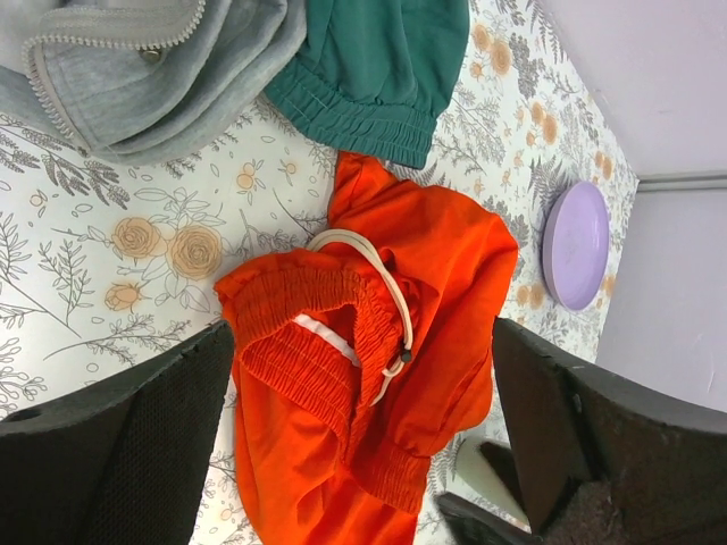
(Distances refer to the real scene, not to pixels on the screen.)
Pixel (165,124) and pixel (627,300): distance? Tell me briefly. Best guess: 87.9cm.
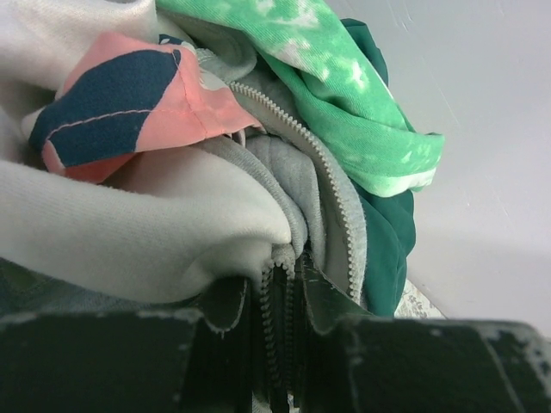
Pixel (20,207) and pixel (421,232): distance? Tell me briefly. Best guess: 59.1cm.
